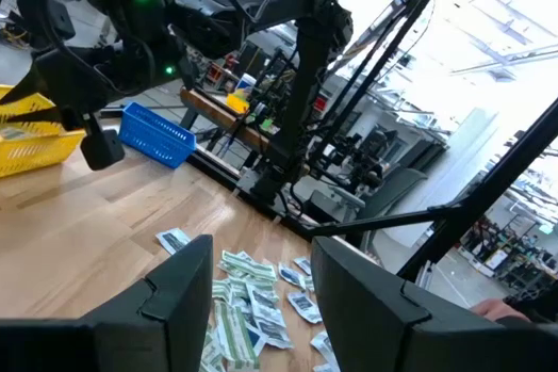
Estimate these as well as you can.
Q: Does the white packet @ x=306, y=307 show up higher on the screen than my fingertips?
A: no
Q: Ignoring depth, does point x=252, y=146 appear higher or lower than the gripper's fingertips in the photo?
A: higher
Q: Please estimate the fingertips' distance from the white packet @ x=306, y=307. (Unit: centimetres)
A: 42.4
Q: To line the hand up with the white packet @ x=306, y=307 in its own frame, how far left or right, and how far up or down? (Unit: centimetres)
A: 9.7 right, 26.6 down
